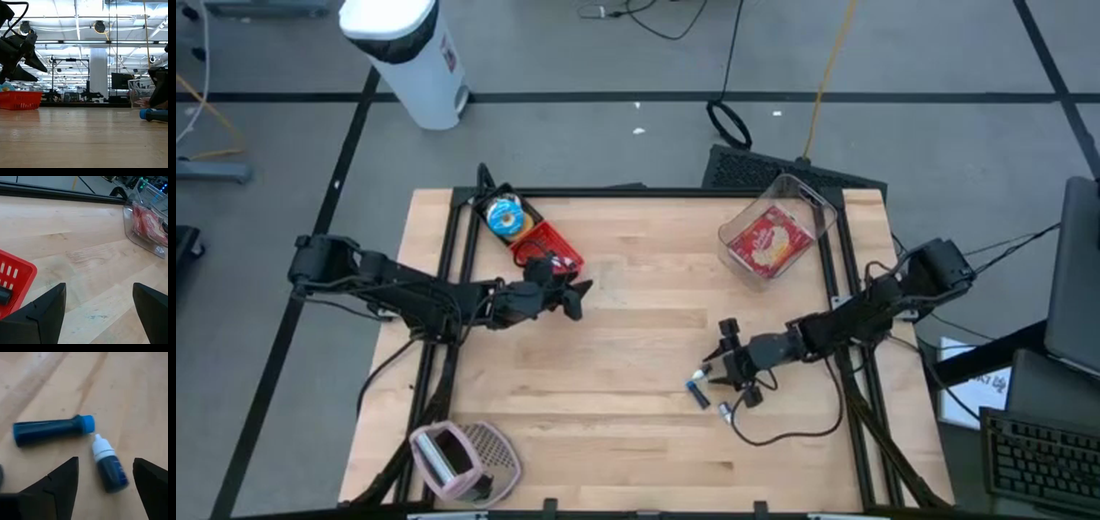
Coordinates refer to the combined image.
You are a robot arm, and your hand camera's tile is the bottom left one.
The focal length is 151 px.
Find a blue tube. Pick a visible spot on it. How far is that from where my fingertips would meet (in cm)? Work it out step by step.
Where the fingertips would meet: at (105, 462), depth ≈ 10.9 cm
Blue tube: at (53, 428), depth ≈ 12.7 cm
Ahead = object depth - fingertip depth = 12.7 - 10.9 = 1.8 cm
Right of the fingertips ≈ -4.3 cm
Down from the fingertips ≈ -2.5 cm
Total distance = √(ahead² + right² + down²) = √(1.8² + (-4.3)² + (-2.5)²) = 5.3 cm
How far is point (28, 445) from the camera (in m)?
0.13
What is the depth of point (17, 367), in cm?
18.0
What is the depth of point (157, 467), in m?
0.09
